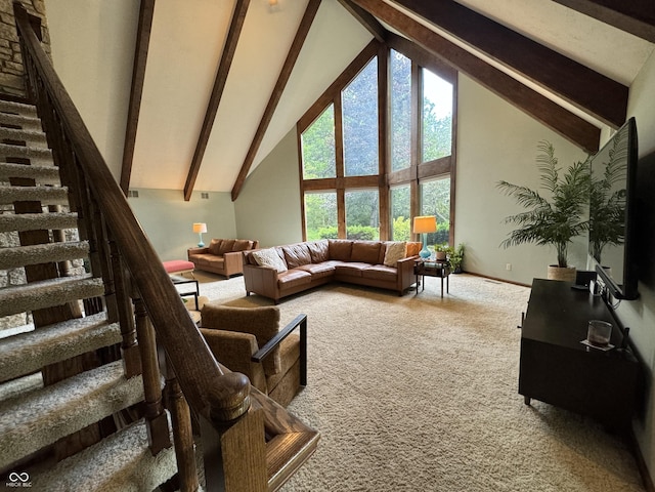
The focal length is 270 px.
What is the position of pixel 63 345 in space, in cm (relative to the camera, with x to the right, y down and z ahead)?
(-101, 38, 104)

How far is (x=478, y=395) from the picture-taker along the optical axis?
2.00m

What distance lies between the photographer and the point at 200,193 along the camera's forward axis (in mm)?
7848

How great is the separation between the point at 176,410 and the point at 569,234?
14.1 feet

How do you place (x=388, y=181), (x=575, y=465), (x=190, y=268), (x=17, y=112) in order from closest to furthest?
(x=575, y=465) → (x=17, y=112) → (x=190, y=268) → (x=388, y=181)

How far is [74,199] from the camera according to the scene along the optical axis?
1.56 meters

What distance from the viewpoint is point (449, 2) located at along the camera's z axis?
283 centimetres

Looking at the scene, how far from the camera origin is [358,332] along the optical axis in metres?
3.07

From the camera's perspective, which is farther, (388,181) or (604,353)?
(388,181)

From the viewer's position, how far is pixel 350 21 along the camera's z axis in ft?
18.7

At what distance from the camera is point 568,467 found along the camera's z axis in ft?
4.71

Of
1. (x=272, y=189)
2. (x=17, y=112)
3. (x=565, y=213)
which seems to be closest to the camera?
(x=17, y=112)

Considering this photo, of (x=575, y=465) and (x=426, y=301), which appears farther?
(x=426, y=301)

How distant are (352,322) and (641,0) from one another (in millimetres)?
3212

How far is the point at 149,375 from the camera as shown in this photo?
90cm

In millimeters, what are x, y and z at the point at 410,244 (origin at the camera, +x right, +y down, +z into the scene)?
(1500, -28, 4848)

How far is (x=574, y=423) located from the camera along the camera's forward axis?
1703 mm

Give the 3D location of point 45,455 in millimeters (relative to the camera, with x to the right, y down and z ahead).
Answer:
(-1142, 848, 1092)

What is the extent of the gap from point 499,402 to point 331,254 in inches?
164

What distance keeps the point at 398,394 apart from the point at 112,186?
216 centimetres

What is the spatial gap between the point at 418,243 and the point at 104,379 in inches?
180

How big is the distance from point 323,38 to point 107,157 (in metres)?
5.13
